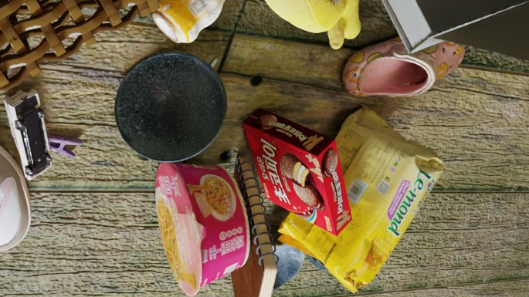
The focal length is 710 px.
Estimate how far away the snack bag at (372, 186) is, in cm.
102.5
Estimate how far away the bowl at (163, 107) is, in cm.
86.7
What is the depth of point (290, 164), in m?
0.958
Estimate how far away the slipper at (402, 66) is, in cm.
100.8
